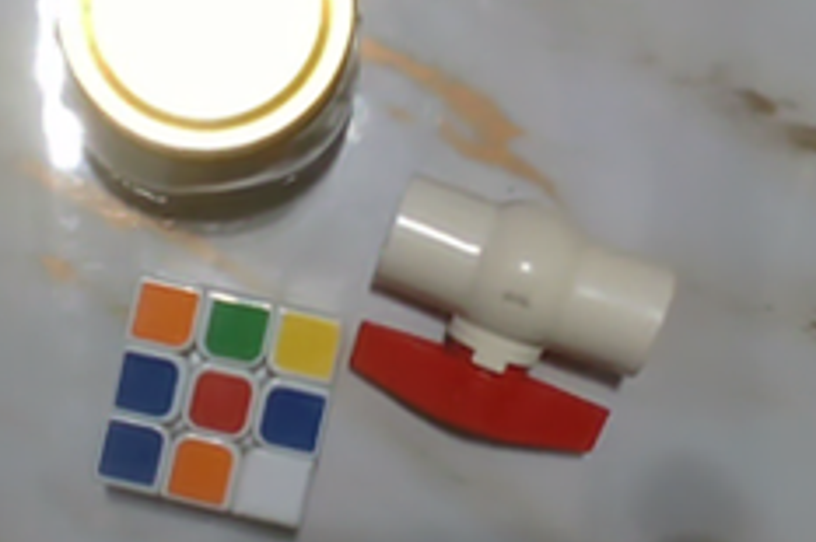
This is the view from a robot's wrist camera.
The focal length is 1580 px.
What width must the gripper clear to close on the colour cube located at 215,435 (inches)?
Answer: approx. 2.1 in
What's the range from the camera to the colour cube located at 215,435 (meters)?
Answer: approx. 0.401 m
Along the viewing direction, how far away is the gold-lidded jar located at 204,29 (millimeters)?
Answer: approx. 371 mm
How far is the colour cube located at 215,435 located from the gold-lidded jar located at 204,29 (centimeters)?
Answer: approx. 10.3 cm
